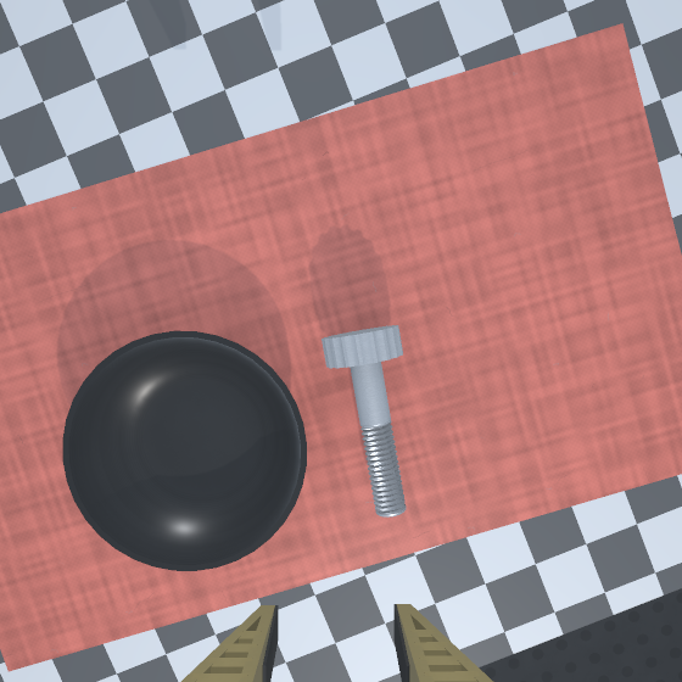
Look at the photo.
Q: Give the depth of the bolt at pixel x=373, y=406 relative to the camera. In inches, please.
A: 9.2
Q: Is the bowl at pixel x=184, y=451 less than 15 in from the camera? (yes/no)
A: yes
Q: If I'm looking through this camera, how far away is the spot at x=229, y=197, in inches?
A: 10.0
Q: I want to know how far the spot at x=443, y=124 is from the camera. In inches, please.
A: 10.0
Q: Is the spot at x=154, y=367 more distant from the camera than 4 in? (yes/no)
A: yes
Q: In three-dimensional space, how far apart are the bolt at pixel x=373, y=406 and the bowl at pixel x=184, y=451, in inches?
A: 4.1
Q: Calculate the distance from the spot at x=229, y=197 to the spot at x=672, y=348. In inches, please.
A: 9.8
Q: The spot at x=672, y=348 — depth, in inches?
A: 10.3
